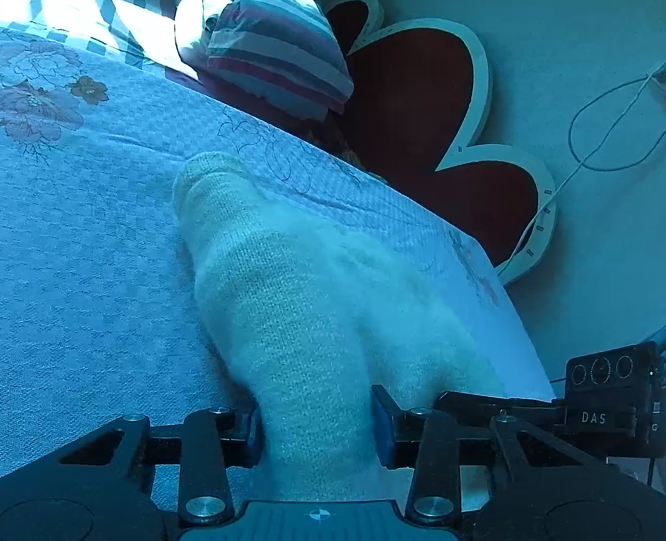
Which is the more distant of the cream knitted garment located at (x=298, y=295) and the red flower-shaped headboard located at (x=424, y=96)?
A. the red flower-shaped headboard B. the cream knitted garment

A. the red flower-shaped headboard

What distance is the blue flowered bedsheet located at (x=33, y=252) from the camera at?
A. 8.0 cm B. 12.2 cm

B. 12.2 cm

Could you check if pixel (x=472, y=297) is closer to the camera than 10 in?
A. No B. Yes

A. No

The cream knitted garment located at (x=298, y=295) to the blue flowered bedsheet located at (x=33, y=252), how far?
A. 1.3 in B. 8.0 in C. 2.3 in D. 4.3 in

D. 4.3 in

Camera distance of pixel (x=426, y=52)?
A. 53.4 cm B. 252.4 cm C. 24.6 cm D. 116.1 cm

D. 116.1 cm

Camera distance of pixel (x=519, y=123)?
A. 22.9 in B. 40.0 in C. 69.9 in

B. 40.0 in

